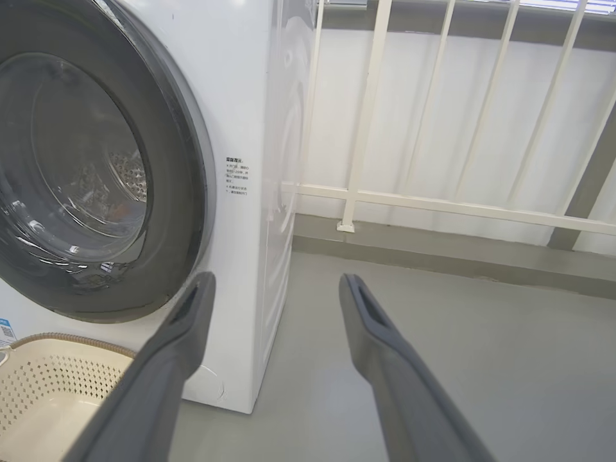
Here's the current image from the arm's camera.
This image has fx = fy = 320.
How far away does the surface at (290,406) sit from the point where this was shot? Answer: Roughly 0.596 meters.
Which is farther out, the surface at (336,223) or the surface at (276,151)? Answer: The surface at (336,223).
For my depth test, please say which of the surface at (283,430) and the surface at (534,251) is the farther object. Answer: The surface at (534,251) is the more distant one.
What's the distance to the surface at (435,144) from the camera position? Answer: I'd say 1.122 meters.
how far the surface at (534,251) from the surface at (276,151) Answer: The distance is about 1.205 meters.
